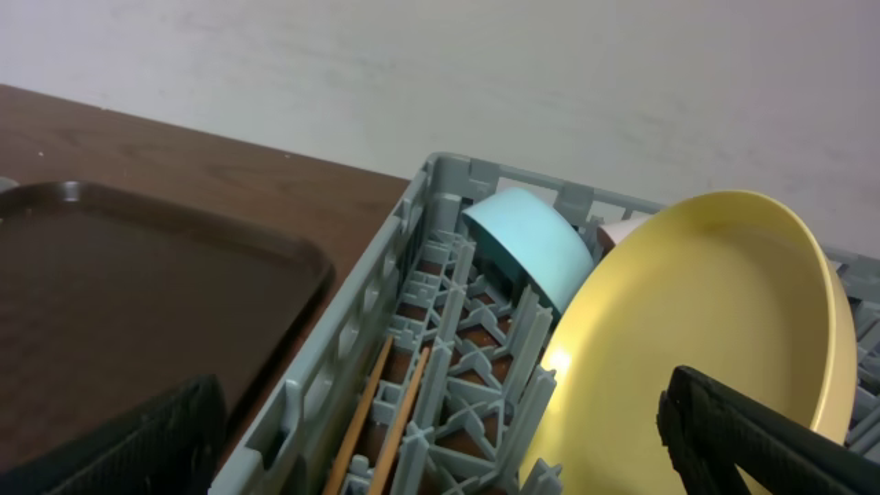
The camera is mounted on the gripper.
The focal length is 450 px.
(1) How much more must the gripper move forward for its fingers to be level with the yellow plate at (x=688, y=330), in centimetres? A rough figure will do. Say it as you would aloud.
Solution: Twelve centimetres
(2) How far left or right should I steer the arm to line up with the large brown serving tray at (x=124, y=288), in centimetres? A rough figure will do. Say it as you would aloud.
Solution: Left: twenty-four centimetres
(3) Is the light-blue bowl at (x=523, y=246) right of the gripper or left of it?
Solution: Right
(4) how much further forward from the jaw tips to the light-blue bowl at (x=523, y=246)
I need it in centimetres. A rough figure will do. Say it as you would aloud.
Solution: Twenty-one centimetres
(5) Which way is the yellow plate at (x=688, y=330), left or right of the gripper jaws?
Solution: Right
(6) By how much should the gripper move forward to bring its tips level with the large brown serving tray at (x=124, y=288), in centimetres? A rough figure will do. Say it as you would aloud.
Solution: Twenty-two centimetres
